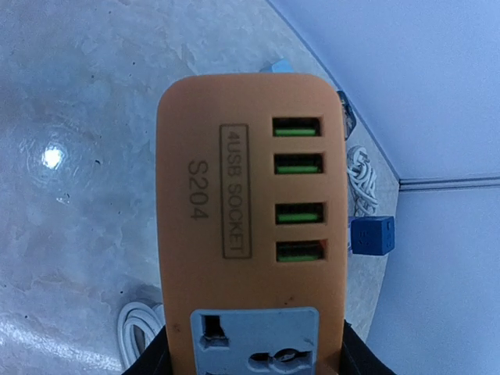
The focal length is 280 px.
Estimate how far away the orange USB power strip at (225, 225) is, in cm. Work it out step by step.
Real size ≈ 4.7 cm
Endpoints: (158, 227), (347, 222)
Size in pixels = √((347 − 158)² + (227 − 222)²) = 189 px
Depth = focal length × real size / size in pixels = 280 × 4.7 / 189 = 7.0 cm
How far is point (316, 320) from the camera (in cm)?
6.4
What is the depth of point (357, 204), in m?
0.52
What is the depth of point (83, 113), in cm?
21.1
